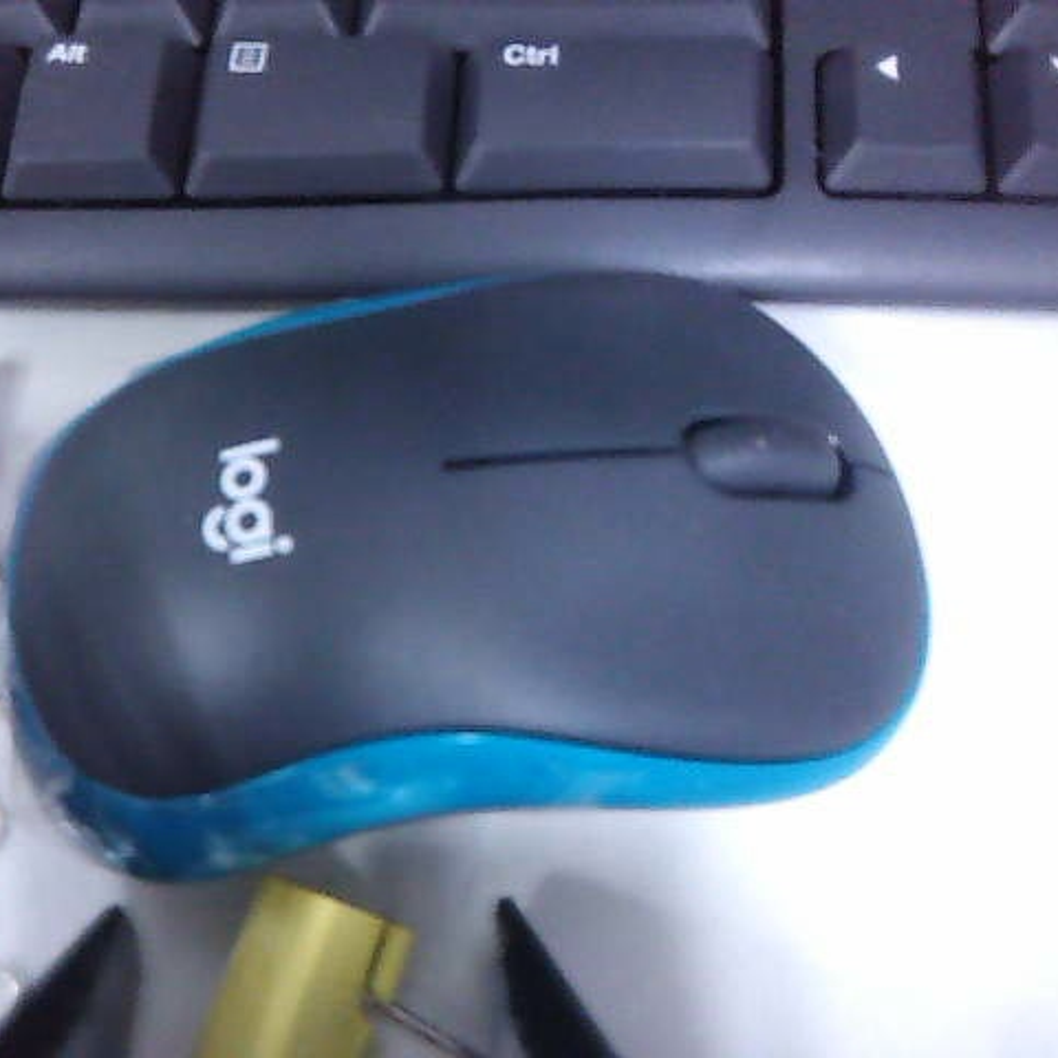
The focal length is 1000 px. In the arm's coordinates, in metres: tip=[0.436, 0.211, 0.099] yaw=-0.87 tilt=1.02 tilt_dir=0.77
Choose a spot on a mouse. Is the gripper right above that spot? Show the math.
Mouse: at (470, 574)
Spot straight below the gripper: (322, 915)
Offset right in the image ≈ 0.016 m
Offset up in the image ≈ 0.025 m
Image right, in the arm's axes = (cos(yaw), sin(yaw)) = (cos(-0.87), sin(-0.87)) = (0.645, -0.764)
Image up, in the arm's axes = (-sin(yaw), cos(yaw)) = (0.764, 0.645)
Move = offset right × image right + offset up × image up = 0.016 × (0.645, -0.764) + 0.025 × (0.764, 0.645) = (0.029, 0.004) m
New position = tip + move = (0.436, 0.211) + (0.029, 0.004) = (0.465, 0.215) m
Length of the move = √(0.029² + 0.004²) = 0.029 m
Lined up (within 0.02 m)? 0.029 ≥ 0.02, so no
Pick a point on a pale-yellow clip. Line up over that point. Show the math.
Pale-yellow clip: at (305, 970)
Spot straight below the gripper: (322, 915)
Offset right in the image ≈ -0.002 m
Offset up in the image ≈ -0.005 m
Image right, in the arm's axes = (cos(yaw), sin(yaw)) = (cos(-0.87), sin(-0.87)) = (0.645, -0.764)
Image up, in the arm's axes = (-sin(yaw), cos(yaw)) = (0.764, 0.645)
Move = offset right × image right + offset up × image up = -0.002 × (0.645, -0.764) + (-0.005) × (0.764, 0.645) = (-0.005, -0.002) m
New position = tip + move = (0.436, 0.211) + (-0.005, -0.002) = (0.431, 0.209) m
Length of the move = √((-0.005)² + (-0.002)²) = 0.005 m
Lined up to begin with (within 0.02 m)? 0.005 < 0.02, so yes
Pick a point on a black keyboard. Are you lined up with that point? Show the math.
Black keyboard: at (362, 133)
Spot straight below the gripper: (322, 915)
Offset right in the image ≈ 0.002 m
Offset up in the image ≈ 0.088 m
Image right, in the arm's axes = (cos(yaw), sin(yaw)) = (cos(-0.87), sin(-0.87)) = (0.645, -0.764)
Image up, in the arm's axes = (-sin(yaw), cos(yaw)) = (0.764, 0.645)
Move = offset right × image right + offset up × image up = 0.002 × (0.645, -0.764) + 0.088 × (0.764, 0.645) = (0.069, 0.055) m
New position = tip + move = (0.436, 0.211) + (0.069, 0.055) = (0.505, 0.266) m
Length of the move = √(0.069² + 0.055²) = 0.088 m
Lined up (within 0.02 m)? 0.088 ≥ 0.02, so no
